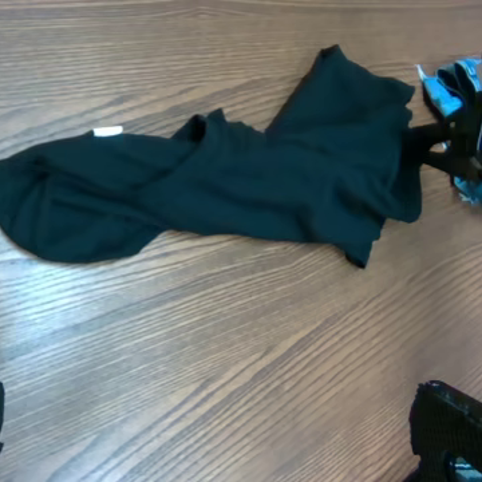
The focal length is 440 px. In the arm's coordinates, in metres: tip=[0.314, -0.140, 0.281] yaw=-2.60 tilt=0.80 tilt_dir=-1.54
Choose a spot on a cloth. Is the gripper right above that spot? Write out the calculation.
Cloth: pixel (305, 182)
Where the gripper would land: (46, 352)
Error right in the picture ≈ 0.246 m
Error up in the picture ≈ 0.178 m
Picture right, in the arm's axes = (cos(yaw), sin(yaw)) = (cos(-2.60), sin(-2.60)) = (-0.857, -0.516)
Picture up, in the arm's axes = (-sin(yaw), cos(yaw)) = (0.516, -0.857)
Move = error right * picture right + error up * picture up = 0.246 * (-0.857, -0.516) + 0.178 * (0.516, -0.857) = (-0.119, -0.279) m
Goal = tip + move = (0.314, -0.140) + (-0.119, -0.279) = (0.195, -0.419) m
Length of the move = sqrt((-0.119)^2 + (-0.279)^2) = 0.303 m
Lined up (within 0.02 m)? 0.303 >= 0.02, so no
